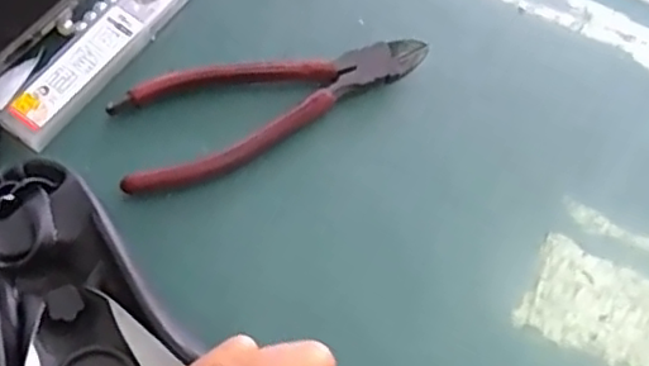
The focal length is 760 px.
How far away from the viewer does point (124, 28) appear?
356 millimetres

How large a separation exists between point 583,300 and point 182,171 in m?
0.19

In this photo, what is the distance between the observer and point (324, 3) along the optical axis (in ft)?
1.29

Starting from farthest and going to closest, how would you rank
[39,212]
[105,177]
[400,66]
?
[400,66] → [105,177] → [39,212]

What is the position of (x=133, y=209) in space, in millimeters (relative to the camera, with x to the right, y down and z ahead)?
(-85, 12, 333)

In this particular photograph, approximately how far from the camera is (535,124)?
1.251 ft

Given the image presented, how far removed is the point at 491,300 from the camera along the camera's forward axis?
1.141 ft

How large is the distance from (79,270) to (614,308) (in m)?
0.23

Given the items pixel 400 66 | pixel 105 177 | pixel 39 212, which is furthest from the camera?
pixel 400 66

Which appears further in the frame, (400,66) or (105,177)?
(400,66)

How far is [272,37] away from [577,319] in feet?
0.63

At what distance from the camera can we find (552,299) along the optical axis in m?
0.35

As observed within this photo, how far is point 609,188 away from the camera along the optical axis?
0.38m

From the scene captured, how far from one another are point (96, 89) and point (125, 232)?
0.07 m

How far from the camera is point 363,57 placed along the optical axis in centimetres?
36.8

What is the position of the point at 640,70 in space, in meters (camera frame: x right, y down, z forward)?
(0.160, -0.057, 0.406)

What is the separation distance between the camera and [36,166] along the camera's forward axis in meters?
0.30

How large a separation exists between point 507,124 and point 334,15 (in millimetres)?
102

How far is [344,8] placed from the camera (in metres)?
0.40

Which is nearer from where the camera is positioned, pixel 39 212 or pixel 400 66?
pixel 39 212

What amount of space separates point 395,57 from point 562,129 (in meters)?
0.09

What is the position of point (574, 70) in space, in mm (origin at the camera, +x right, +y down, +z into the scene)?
(125, -57, 397)

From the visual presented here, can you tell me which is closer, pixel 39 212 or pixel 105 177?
pixel 39 212
